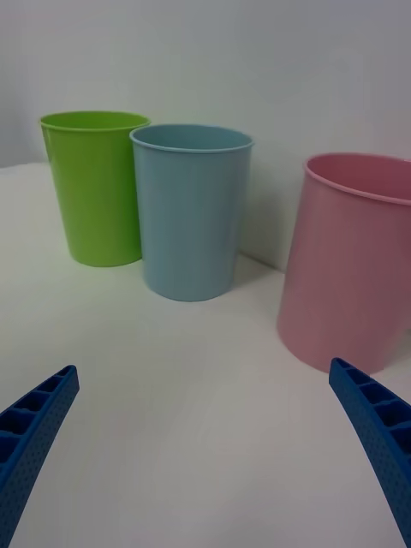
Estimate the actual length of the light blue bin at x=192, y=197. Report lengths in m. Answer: 0.266 m
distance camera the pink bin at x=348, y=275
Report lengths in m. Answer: 0.326 m
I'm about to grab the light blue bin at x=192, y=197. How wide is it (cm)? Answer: 14.1 cm
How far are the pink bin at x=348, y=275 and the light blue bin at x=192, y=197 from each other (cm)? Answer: 20.2 cm
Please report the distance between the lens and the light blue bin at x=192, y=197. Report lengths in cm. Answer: 41.3 cm
